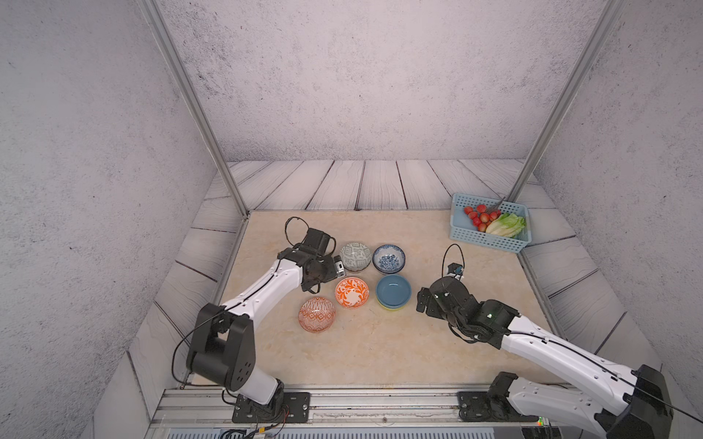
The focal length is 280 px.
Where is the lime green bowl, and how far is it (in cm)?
(378, 300), 89.8 cm
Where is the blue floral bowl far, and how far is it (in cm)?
(388, 259), 103.7 cm
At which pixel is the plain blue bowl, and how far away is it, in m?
(392, 291), 0.926 m
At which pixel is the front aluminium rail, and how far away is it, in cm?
(367, 405), 76.1 cm
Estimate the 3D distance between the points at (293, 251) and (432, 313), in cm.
38.1
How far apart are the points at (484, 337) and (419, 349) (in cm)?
36.3
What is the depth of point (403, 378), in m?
0.796
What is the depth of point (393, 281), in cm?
92.9
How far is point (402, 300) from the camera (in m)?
0.913
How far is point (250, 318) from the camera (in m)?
0.462
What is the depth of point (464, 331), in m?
0.566
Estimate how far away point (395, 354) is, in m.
0.842
